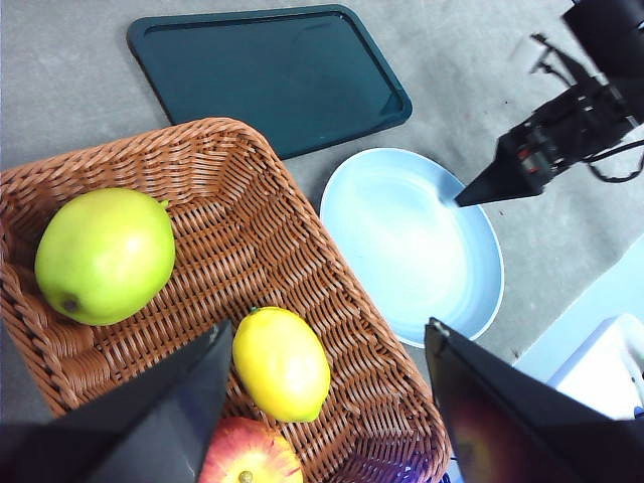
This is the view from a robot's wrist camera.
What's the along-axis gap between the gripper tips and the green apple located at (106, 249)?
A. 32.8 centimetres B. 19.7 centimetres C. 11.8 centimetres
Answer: C. 11.8 centimetres
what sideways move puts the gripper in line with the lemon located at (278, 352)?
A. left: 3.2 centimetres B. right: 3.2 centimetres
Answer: A. left: 3.2 centimetres
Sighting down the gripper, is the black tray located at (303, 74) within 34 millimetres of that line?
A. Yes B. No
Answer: B. No
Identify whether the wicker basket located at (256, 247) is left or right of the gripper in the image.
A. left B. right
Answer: A. left
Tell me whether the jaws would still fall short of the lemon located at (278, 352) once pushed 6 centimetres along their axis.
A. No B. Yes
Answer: B. Yes
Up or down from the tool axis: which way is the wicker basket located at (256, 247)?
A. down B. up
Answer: A. down
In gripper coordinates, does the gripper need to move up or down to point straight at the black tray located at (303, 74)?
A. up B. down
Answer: A. up
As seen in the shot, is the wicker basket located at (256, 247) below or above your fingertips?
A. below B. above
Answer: B. above
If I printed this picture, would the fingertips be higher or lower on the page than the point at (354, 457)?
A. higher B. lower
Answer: A. higher
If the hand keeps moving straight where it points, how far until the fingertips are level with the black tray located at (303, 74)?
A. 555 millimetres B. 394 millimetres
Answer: B. 394 millimetres
